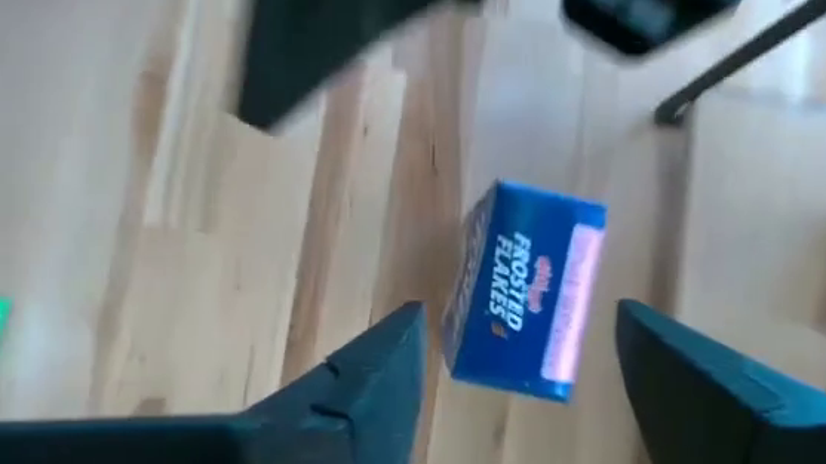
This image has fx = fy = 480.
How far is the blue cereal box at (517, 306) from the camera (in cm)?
16.3
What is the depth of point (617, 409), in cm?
28.7
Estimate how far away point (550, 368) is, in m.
0.163
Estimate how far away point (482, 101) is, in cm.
28.9
